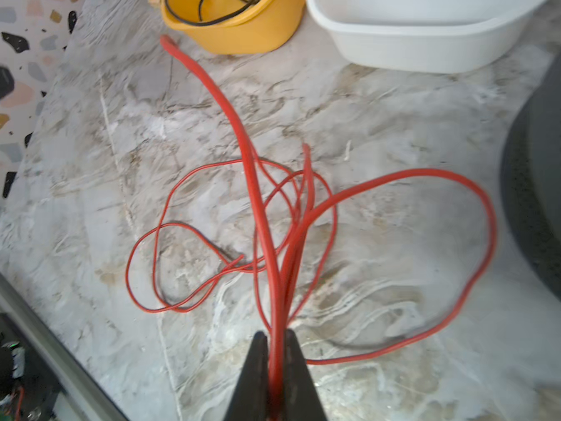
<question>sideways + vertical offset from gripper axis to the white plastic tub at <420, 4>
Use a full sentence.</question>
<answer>The sideways and vertical offset from the gripper's axis to the white plastic tub at <420, 4> is 13.3 cm right and 10.9 cm up.</answer>
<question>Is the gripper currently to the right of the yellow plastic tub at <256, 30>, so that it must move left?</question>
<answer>yes</answer>
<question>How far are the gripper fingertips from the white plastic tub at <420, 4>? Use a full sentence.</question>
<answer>The Euclidean distance from the gripper fingertips to the white plastic tub at <420, 4> is 28.4 cm.</answer>
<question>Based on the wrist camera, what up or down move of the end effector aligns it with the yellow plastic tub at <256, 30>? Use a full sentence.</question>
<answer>In the gripper's own frame, the yellow plastic tub at <256, 30>'s up/down displacement from the approach line is 9.0 cm up.</answer>
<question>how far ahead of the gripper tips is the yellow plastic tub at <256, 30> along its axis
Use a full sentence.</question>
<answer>Measured along the approach axis, the fingertips are short of the yellow plastic tub at <256, 30> by 24.6 cm.</answer>
